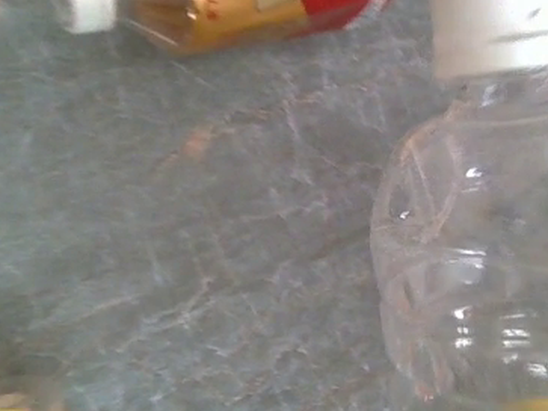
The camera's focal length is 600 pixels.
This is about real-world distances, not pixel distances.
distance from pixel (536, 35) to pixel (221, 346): 9.6 inches
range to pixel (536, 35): 4.3 inches
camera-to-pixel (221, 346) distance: 12.4 inches
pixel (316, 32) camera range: 13.5 inches
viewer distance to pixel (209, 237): 12.5 inches
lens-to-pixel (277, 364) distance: 13.0 inches
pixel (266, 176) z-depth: 13.3 inches
